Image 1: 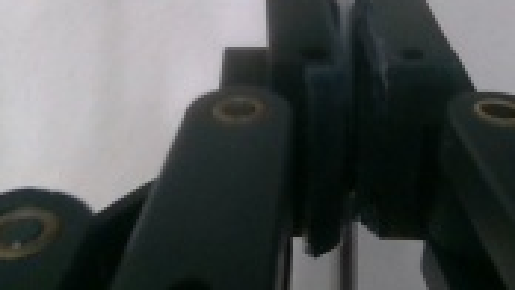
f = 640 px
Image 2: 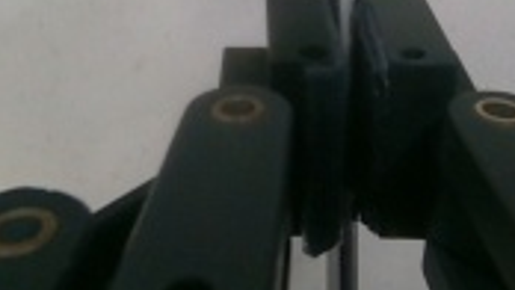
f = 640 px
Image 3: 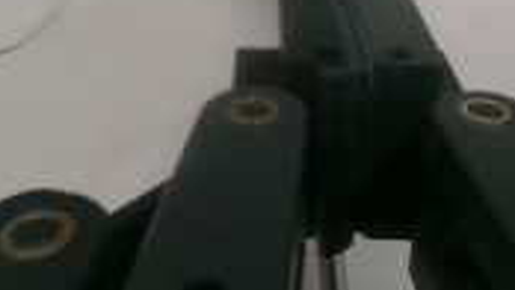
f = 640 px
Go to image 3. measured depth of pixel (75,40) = 11.8 centimeters
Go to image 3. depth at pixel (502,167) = 7.0 centimeters
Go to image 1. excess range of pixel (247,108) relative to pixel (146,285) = 2.7 centimeters
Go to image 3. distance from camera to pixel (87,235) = 6.5 centimeters
